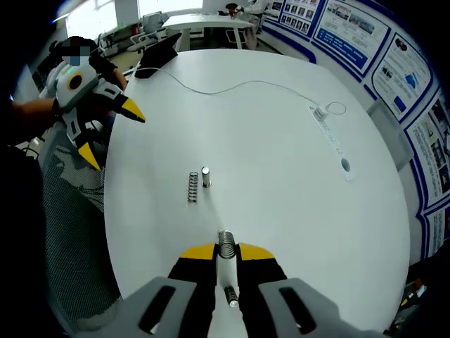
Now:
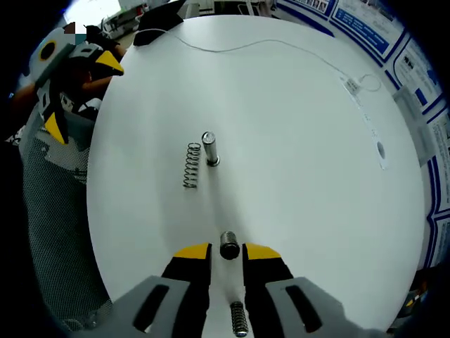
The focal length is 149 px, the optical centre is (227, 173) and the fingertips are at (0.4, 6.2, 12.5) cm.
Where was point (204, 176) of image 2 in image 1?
[201, 194]
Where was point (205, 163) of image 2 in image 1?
[201, 186]
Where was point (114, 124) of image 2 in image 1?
[126, 153]
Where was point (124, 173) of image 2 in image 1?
[139, 192]
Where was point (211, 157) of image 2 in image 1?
[205, 182]
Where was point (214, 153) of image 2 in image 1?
[207, 179]
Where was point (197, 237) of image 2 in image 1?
[198, 240]
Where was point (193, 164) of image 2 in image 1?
[193, 186]
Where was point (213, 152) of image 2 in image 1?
[207, 178]
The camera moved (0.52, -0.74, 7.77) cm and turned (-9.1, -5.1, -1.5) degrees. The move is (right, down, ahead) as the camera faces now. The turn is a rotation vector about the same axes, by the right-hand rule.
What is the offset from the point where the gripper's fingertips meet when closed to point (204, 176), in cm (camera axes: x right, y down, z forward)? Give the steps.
Same point in image 1: (201, 194)
Lens distortion: small
With the camera's turn undone = (201, 194) rotated by (9.1, 5.1, 1.5) degrees = (214, 170)
Shift in x = 214 - 204 = 10 px
Pixels from centre = 214 - 227 = -13 px
Depth = (focal length * move right - pixels from centre * move ahead) / shift = (149 * 0.52 - (-13) * 7.77) / 10 = (77.48 - (-101.01)) / 10 = 178.49 / 10 = 17.8 cm
Right of the camera = (x - centre x) * depth / focal length = (204 - 227) * 17.8 / 149 = -2.7 cm
Down from the camera = (y - centre y) * depth / focal length = (176 - 173) * 17.8 / 149 = 0.4 cm
From the fingertips = (right, down, depth) - fingertips = (-2.7, 0.4, 17.8) - (0.4, 6.2, 12.5) = (-3.1, -5.8, 5.3) cm
Between the fingers? no
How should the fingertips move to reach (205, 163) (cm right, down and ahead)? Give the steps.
Same point in image 1: (201, 186)
Lens distortion: small
With the camera's turn undone = (201, 186) rotated by (9.1, 5.1, 1.5) degrees = (215, 162)
Shift in x = 215 - 205 = 10 px
Pixels from centre = 215 - 227 = -12 px
Depth = (focal length * move right - pixels from centre * move ahead) / shift = (149 * 0.52 - (-12) * 7.77) / 10 = (77.48 - (-93.24)) / 10 = 170.72 / 10 = 17.1 cm
Right of the camera = (x - centre x) * depth / focal length = (205 - 227) * 17.1 / 149 = -2.5 cm
Down from the camera = (y - centre y) * depth / focal length = (163 - 173) * 17.1 / 149 = -1.1 cm
From the fingertips = (right, down, depth) - fingertips = (-2.5, -1.1, 17.1) - (0.4, 6.2, 12.5) = (-2.9, -7.3, 4.6) cm
Between the fingers? no
